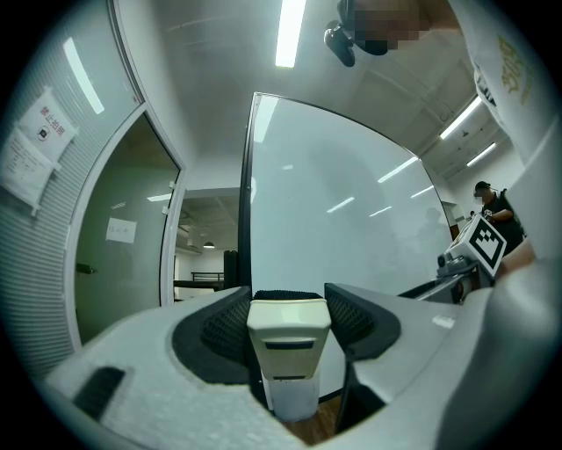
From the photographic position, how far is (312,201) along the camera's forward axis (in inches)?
10.44

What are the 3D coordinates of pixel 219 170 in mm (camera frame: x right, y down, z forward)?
(-900, -753, 1713)

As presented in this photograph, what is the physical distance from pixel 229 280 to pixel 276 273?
7.2 centimetres

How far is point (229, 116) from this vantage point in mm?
1785

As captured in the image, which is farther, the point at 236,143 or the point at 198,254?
the point at 198,254

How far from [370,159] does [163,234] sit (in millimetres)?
1857

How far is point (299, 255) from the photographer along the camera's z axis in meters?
0.223

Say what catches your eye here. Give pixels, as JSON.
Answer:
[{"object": "eraser", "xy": [287, 352]}]

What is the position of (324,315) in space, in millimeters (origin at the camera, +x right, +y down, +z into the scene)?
(25, 57, 70)

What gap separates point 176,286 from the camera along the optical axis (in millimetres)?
1234

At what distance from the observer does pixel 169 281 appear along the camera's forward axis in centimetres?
111.7

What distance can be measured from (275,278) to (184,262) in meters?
5.360

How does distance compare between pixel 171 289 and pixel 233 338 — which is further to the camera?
pixel 171 289

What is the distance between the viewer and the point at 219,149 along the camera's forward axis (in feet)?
5.935

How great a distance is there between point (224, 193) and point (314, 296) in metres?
1.930

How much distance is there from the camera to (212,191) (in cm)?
165.4

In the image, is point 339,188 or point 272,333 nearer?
point 272,333

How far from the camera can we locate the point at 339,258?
240 millimetres
